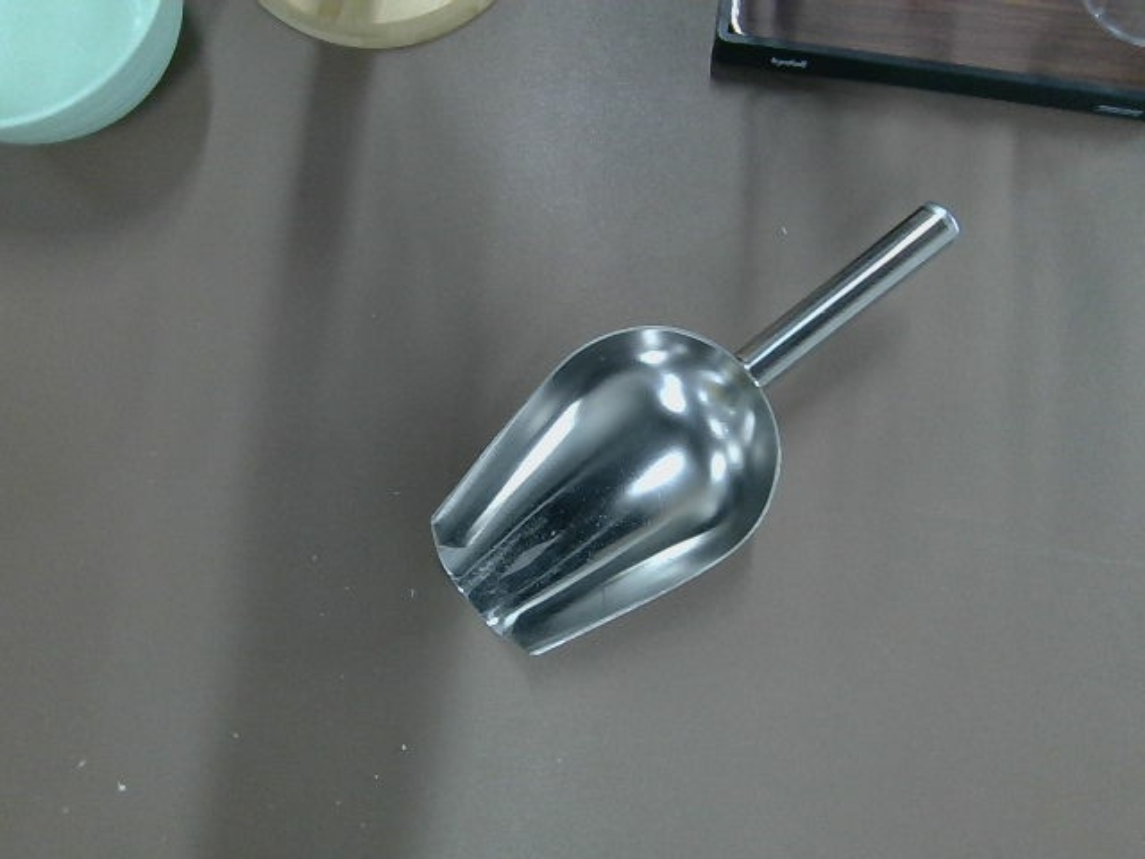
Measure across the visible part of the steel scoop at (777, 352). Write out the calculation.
True span: about 23.7 cm
Edges: (467, 601), (949, 215)
Span in the image = sqrt((949 - 467)^2 + (601 - 215)^2) = 618 px
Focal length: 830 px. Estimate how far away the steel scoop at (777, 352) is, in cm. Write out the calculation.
Depth = focal length * true span / span in the image = 830 * 23.7 / 618 = 31.8 cm
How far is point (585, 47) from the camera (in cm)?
36.8
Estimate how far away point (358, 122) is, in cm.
36.5
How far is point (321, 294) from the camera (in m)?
0.36
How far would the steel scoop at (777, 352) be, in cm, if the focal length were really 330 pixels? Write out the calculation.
Depth = focal length * true span / span in the image = 330 * 23.7 / 618 = 12.7 cm
